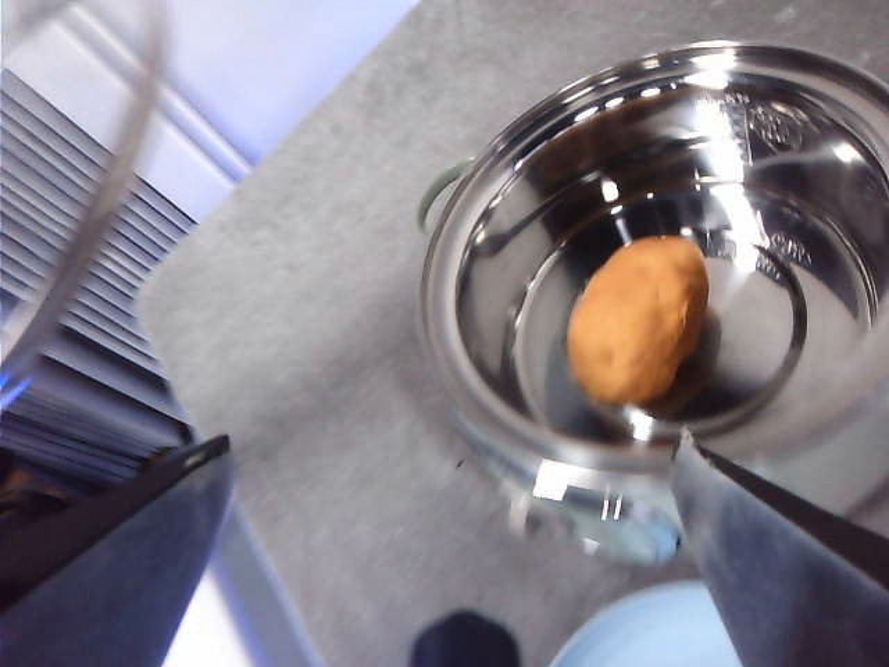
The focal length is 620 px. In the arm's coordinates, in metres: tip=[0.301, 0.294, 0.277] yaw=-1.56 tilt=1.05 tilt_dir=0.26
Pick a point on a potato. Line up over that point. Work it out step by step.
Potato: pixel (636, 318)
Where the gripper would land: (643, 648)
Offset right in the image ≈ 0.034 m
Offset up in the image ≈ 0.130 m
Image right, in the arm's axes = (cos(yaw), sin(yaw)) = (cos(-1.56), sin(-1.56)) = (0.011, -1.000)
Image up, in the arm's axes = (-sin(yaw), cos(yaw)) = (1.000, 0.011)
Move = offset right * image right + offset up * image up = 0.034 * (0.011, -1.000) + 0.130 * (1.000, 0.011) = (0.130, -0.033) m
Target = tip + move = (0.301, 0.294) + (0.130, -0.033) = (0.431, 0.261) m
Length of the move = sqrt(0.130^2 + (-0.033)^2) = 0.134 m
Already lined up (within 0.02 m)? 0.134 >= 0.02, so no
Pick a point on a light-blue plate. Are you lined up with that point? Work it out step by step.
Light-blue plate: pixel (661, 626)
Where the gripper would land: (643, 648)
Offset right in the image ≈ 0.011 m
Offset up in the image ≈ 0.009 m
Image right, in the arm's axes = (cos(yaw), sin(yaw)) = (cos(-1.56), sin(-1.56)) = (0.011, -1.000)
Image up, in the arm's axes = (-sin(yaw), cos(yaw)) = (1.000, 0.011)
Move = offset right * image right + offset up * image up = 0.011 * (0.011, -1.000) + 0.009 * (1.000, 0.011) = (0.009, -0.011) m
Target = tip + move = (0.301, 0.294) + (0.009, -0.011) = (0.310, 0.283) m
Length of the move = sqrt(0.009^2 + (-0.011)^2) = 0.014 m
Lined up (within 0.02 m)? 0.014 < 0.02, so yes
